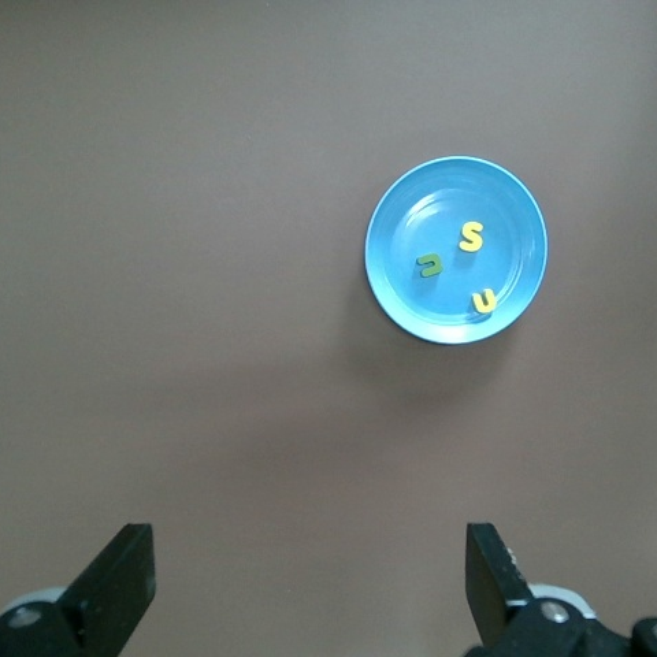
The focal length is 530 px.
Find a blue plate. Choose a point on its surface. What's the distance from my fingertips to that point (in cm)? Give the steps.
Where the fingertips would meet: at (311, 535), depth ≈ 16.4 cm
Blue plate: at (420, 218), depth ≈ 57.1 cm
Forward = object depth - fingertip depth = 57.1 - 16.4 = 40.7 cm
Right of the fingertips ≈ 9.2 cm
Down from the fingertips ≈ -18.7 cm
Total distance = sqrt(forward^2 + right^2 + down^2) = sqrt(40.7^2 + 9.2^2 + (-18.7)^2) = 45.7 cm
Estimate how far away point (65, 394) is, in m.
0.579
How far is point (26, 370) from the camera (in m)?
0.572
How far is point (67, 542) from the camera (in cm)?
60.7
